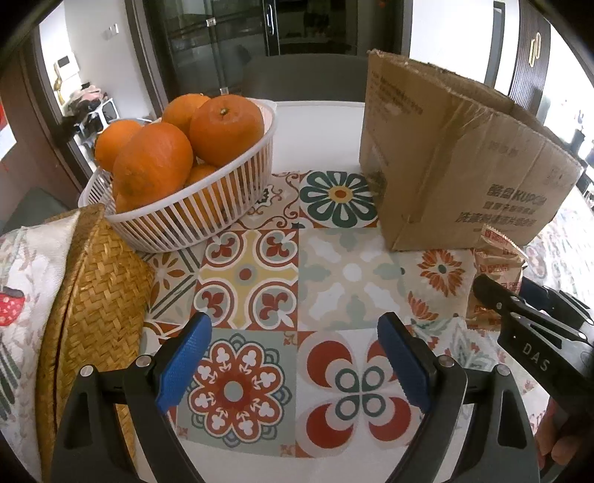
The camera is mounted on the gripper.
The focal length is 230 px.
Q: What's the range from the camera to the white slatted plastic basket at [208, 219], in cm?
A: 20 centimeters
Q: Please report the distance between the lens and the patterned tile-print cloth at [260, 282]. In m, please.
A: 0.19 meters
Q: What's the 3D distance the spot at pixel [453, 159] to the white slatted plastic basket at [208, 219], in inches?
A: 8 inches
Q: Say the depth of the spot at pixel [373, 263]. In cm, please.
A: 19 centimeters
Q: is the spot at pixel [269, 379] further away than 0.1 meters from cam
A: yes
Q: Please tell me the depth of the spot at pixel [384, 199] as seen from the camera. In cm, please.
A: 20 centimeters
